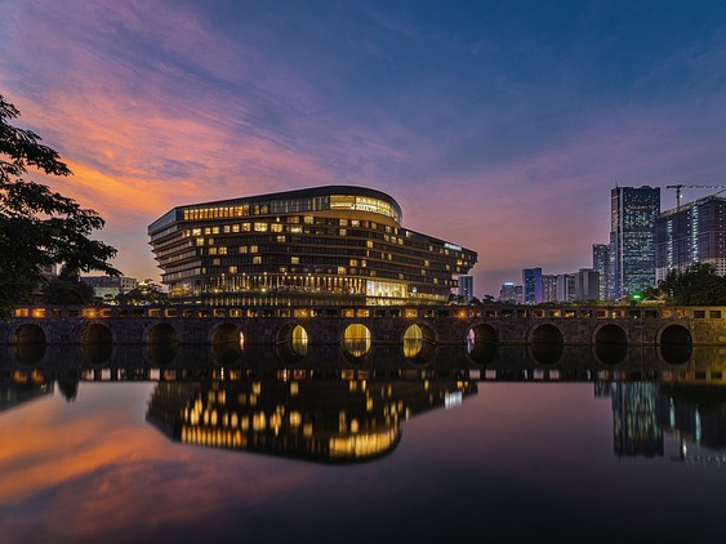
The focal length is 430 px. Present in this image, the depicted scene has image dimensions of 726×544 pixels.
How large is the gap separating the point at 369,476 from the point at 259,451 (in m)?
6.88

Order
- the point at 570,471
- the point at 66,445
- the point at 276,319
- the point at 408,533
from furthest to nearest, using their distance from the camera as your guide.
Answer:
the point at 276,319 → the point at 66,445 → the point at 570,471 → the point at 408,533

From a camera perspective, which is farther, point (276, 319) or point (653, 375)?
point (276, 319)

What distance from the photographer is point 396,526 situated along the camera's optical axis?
16.0 m

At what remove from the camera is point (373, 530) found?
1561 cm

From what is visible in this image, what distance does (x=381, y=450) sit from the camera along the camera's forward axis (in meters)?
24.7

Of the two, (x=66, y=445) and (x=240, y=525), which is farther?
(x=66, y=445)

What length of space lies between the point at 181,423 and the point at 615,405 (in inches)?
1357

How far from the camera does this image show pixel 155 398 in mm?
38482

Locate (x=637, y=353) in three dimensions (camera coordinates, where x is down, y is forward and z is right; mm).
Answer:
(13170, 68280, 43948)

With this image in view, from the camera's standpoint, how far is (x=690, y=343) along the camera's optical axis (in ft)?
248

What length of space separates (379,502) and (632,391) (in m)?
34.3

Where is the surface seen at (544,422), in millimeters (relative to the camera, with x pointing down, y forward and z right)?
(10968, 31098, 13241)

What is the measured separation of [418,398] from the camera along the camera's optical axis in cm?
3834

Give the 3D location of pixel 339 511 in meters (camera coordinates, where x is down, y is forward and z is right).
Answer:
(9.60, 17.15, -0.93)

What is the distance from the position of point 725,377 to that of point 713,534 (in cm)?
4203

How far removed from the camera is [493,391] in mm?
42365

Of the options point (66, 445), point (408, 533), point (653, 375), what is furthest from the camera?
point (653, 375)

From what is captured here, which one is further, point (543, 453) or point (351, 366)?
point (351, 366)

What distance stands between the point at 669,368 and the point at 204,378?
2248 inches

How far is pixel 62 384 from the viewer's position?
45105mm

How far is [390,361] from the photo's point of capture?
2407 inches

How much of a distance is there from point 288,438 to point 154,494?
8882 millimetres
